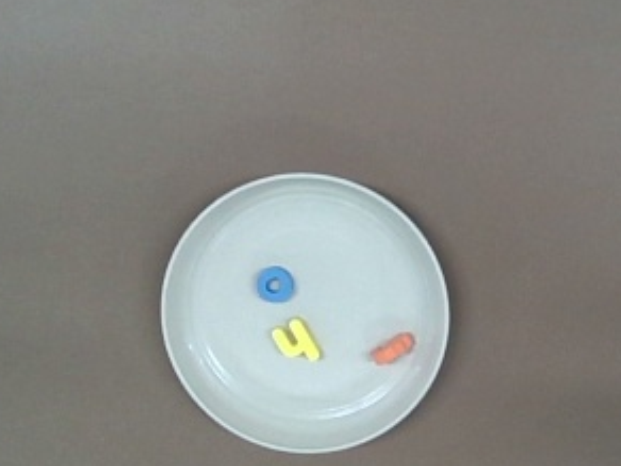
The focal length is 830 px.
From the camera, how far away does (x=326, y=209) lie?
1.869 feet

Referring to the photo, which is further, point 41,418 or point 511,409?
point 41,418

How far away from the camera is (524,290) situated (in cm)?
56.6

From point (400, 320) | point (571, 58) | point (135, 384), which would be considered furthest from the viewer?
point (135, 384)

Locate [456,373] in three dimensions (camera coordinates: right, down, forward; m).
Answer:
(0.105, 0.101, 0.583)

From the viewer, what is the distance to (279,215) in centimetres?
57.5

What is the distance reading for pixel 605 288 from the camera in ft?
1.829

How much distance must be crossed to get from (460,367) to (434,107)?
0.605 ft

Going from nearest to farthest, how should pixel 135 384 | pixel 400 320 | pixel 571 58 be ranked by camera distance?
pixel 571 58 < pixel 400 320 < pixel 135 384

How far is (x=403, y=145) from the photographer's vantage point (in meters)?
0.561

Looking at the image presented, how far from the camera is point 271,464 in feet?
2.019

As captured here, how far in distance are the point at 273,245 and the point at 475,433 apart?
0.199 metres

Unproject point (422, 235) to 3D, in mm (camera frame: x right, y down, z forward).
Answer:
(78, 2, 569)

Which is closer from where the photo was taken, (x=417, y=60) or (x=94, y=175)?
(x=417, y=60)

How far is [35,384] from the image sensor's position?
24.83 inches

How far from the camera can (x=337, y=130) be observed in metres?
0.566

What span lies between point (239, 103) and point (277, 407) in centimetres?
21.8

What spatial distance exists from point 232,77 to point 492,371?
274 millimetres

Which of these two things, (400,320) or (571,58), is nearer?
(571,58)

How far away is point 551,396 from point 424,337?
104mm

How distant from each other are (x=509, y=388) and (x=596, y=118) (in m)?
0.199

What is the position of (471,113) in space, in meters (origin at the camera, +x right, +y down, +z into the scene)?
(0.109, -0.080, 0.551)

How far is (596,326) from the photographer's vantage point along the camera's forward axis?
1.847ft
